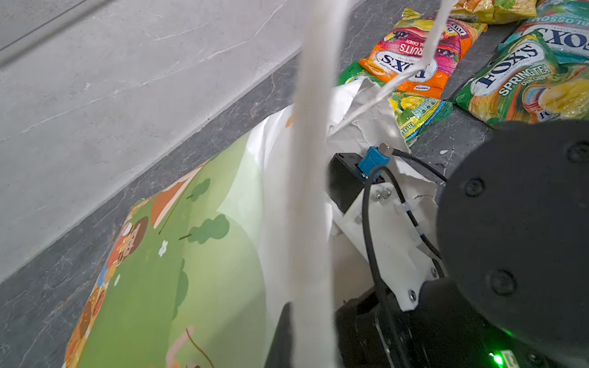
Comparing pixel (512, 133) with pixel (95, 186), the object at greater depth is pixel (95, 186).
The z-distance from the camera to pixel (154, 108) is 19.5 inches.
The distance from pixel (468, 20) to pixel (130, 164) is 23.0 inches.
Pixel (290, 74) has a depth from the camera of 20.8 inches.
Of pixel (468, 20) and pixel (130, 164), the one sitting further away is pixel (130, 164).
